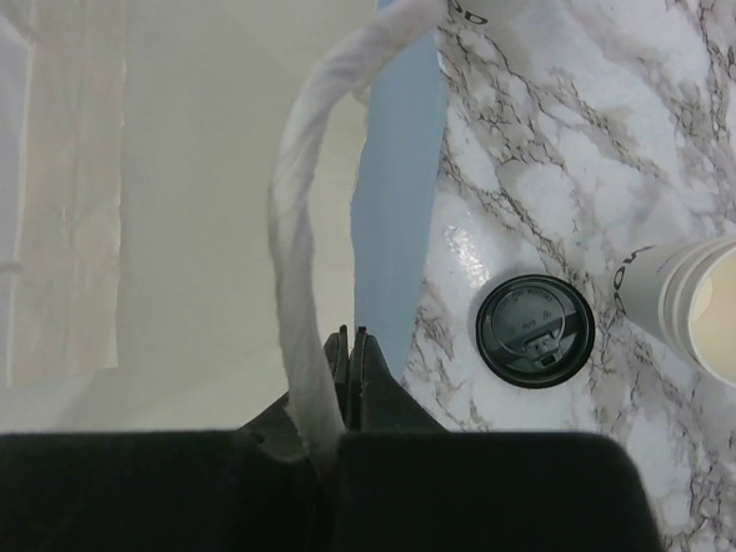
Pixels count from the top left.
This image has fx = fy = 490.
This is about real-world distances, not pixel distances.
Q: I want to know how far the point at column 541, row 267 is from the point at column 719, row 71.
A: Around 0.205 m
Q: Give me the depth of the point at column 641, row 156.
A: Around 0.391 m
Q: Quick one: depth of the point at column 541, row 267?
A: Around 0.406 m
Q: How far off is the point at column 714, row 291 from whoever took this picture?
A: Around 0.339 m
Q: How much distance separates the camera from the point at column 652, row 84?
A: Around 0.384 m
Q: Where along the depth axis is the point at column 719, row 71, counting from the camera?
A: Around 0.379 m
